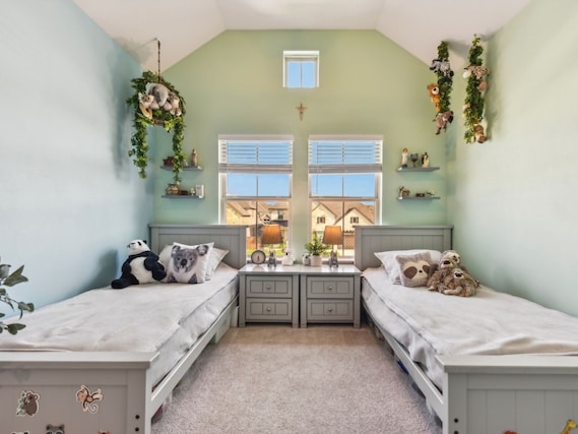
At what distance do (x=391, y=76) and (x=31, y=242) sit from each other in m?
3.81

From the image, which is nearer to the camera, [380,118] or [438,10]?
[438,10]

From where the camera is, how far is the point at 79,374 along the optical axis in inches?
47.0

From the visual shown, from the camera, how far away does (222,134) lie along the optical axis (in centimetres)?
361

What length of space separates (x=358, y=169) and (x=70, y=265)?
3000 mm

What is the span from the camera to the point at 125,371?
120cm

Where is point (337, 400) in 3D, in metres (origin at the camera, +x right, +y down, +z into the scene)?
(0.31, 1.16, 1.90)

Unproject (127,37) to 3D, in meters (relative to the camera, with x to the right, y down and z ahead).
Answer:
(-1.56, -1.74, 2.89)

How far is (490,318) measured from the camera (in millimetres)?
1834

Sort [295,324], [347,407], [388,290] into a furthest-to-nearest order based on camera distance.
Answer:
1. [295,324]
2. [388,290]
3. [347,407]

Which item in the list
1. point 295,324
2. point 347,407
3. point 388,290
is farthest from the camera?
point 295,324

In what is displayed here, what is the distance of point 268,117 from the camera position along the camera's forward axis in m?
3.61

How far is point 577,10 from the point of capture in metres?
1.92

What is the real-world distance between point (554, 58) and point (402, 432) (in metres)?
2.60

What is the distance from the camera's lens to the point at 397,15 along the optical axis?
3.17 metres

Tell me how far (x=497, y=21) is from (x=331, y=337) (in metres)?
3.12

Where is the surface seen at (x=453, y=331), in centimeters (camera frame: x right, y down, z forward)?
(89, 62, 163)

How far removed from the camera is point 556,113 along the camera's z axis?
207 centimetres

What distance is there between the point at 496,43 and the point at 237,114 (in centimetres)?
264

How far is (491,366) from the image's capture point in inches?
47.1

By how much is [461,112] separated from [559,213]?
168cm

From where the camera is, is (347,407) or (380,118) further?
(380,118)

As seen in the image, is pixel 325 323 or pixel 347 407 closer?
pixel 347 407
